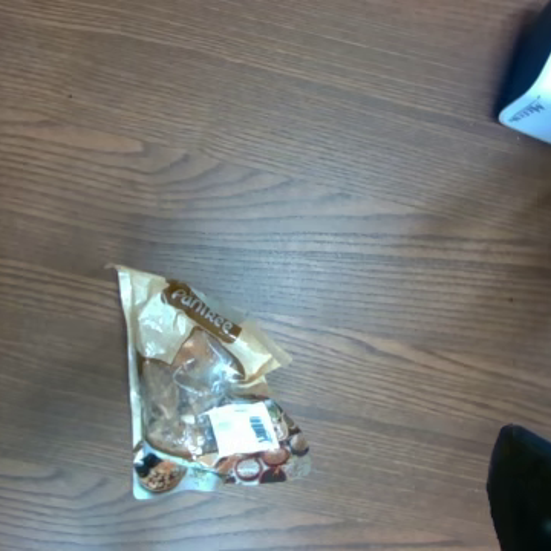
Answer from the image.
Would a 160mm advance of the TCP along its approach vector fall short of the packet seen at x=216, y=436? Yep
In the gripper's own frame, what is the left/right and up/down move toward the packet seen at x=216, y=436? Left by 4mm, down by 235mm
